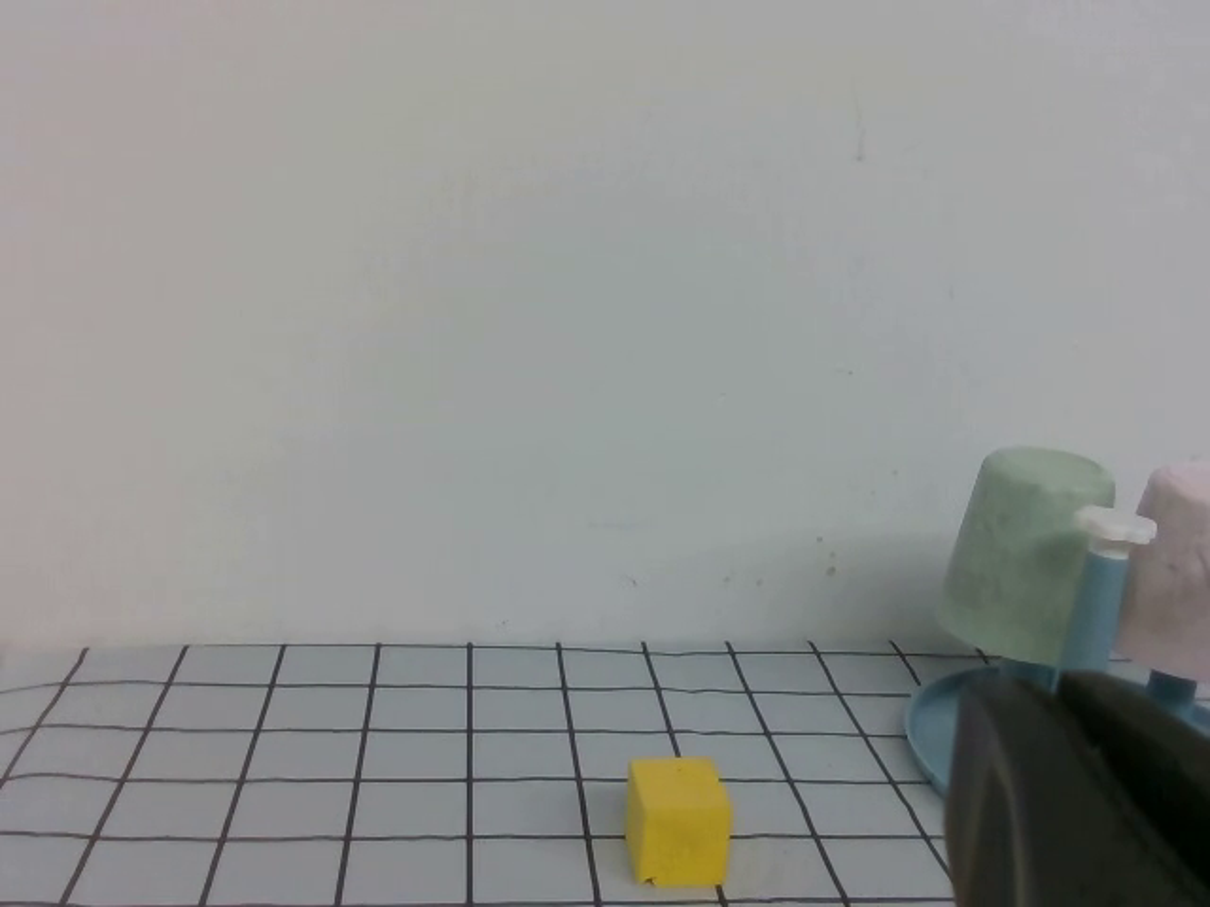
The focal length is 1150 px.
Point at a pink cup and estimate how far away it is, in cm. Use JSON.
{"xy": [1175, 567], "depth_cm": 49.0}
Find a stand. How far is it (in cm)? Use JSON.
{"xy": [938, 720], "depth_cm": 58.7}
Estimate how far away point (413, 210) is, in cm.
55.8
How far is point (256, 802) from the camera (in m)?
0.484
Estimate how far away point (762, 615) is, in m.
0.656
